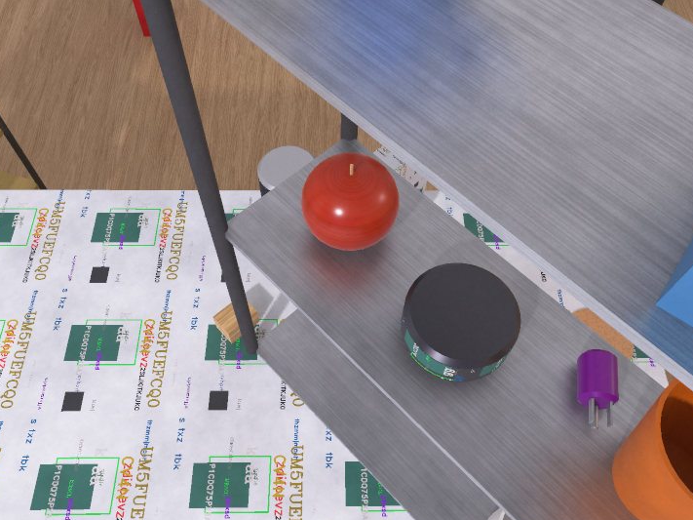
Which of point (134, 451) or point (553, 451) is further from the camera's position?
point (134, 451)

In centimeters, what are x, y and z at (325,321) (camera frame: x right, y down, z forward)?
(-1.7, 4.7, 48.9)

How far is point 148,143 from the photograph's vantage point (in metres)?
1.983

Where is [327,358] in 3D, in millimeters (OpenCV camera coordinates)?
(-23, 116, 744)

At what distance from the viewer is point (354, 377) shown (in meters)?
0.733

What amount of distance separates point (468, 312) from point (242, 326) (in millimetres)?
304

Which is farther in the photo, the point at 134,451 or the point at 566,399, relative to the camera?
the point at 134,451

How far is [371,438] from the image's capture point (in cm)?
69.7

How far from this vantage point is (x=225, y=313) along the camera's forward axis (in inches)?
29.39

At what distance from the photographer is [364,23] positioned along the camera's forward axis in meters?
0.285

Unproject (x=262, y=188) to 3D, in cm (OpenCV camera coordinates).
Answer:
(-10.0, -8.5, 75.7)

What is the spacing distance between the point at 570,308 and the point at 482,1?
22.50 inches

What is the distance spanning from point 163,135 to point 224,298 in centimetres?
135.9

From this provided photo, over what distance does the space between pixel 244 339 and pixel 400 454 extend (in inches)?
8.42

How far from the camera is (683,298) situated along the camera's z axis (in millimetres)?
205

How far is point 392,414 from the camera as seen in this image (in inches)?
28.02

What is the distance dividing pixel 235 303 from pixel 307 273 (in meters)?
0.153

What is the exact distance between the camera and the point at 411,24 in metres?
0.285

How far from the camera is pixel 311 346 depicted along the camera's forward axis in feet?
2.464

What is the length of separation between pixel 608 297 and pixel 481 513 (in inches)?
20.16
